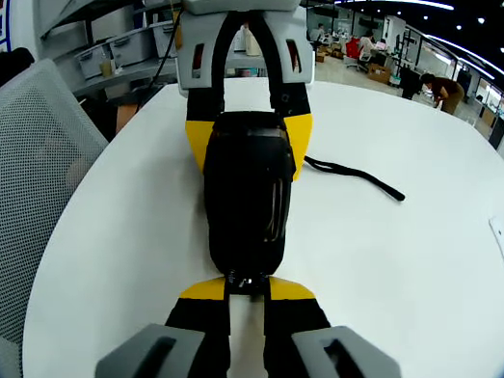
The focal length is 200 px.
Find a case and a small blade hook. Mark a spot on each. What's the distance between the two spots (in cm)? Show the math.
Case: at (247, 190), depth ≈ 9.1 cm
Small blade hook: at (247, 282), depth ≈ 10.6 cm
Offset in the image plane ≈ 5.3 cm
Depth offset = 10.6 - 9.1 = 1.5 cm
Total distance = √(offset in the image plane² + depth offset²) = √(5.3² + 1.5²) = 5.5 cm
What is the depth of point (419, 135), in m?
0.281
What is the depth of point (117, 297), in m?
0.107
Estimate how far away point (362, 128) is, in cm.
27.6
